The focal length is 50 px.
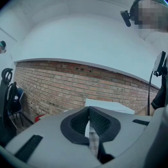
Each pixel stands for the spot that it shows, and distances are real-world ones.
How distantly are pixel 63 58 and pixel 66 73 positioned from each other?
8.76 inches

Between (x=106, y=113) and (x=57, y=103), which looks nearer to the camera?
(x=106, y=113)

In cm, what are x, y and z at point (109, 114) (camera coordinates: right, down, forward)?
(4.1, 5.0, 6.6)

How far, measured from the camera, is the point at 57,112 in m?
0.664

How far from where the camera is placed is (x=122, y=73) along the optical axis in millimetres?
572

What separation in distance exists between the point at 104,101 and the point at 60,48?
953mm

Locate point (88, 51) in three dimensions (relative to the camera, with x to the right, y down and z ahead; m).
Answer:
(0.059, -0.411, 0.552)

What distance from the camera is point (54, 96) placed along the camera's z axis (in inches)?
26.84

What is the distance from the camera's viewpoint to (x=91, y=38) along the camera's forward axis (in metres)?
0.566

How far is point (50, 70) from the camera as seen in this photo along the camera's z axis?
71.3 centimetres

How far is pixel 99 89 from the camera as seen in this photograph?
2.156ft

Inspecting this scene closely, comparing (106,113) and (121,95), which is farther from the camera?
(121,95)

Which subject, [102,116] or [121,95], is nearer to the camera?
[102,116]

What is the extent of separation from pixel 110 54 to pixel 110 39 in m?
0.321

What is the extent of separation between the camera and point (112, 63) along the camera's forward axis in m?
0.529

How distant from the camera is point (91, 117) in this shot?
9.5 centimetres

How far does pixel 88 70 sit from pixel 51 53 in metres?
0.600
